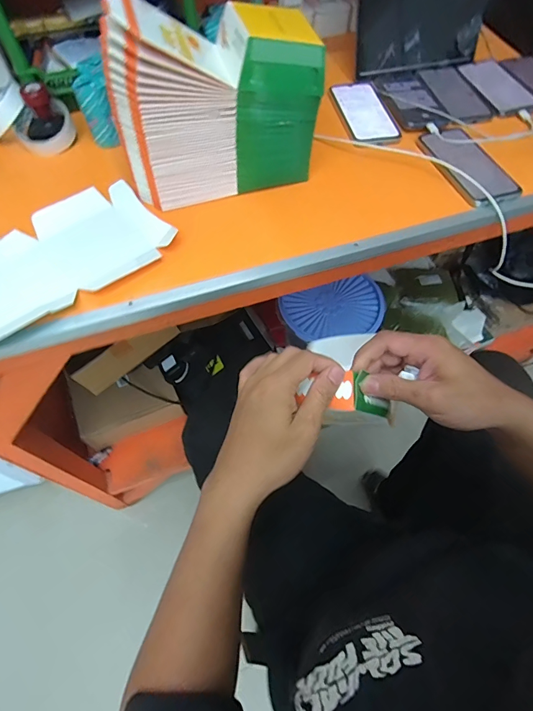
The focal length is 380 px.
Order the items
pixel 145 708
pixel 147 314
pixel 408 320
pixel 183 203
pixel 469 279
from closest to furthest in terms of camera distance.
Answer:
pixel 145 708, pixel 147 314, pixel 183 203, pixel 408 320, pixel 469 279

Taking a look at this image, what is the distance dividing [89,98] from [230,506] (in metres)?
0.603

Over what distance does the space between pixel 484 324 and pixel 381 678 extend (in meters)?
1.090

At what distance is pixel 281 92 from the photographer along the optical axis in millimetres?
437

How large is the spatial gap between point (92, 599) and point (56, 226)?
38.38 inches

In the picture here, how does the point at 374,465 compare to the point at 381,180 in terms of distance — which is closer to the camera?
the point at 381,180

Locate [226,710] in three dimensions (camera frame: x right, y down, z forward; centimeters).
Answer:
(-3.0, 26.7, 28.6)

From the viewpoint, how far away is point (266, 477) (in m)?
0.294

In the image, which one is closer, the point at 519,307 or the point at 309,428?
the point at 309,428

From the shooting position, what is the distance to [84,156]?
602 millimetres

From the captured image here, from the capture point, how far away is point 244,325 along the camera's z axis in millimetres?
1025

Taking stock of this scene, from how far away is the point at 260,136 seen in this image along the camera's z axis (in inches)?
18.64

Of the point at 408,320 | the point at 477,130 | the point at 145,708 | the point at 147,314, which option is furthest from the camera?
the point at 408,320

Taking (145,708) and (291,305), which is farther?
(291,305)

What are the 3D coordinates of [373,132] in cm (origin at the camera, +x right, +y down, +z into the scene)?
(17.0, -35.6, 60.6)

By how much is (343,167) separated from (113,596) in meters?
1.159

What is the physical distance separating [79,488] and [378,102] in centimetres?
97.0

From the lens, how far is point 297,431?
0.291 m

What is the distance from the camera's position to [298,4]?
73.5cm

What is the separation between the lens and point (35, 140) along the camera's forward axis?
58.7 cm

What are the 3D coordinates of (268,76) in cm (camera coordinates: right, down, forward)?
(0.2, -30.8, 42.1)

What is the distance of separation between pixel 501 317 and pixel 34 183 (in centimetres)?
116.2

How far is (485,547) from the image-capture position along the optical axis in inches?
12.59
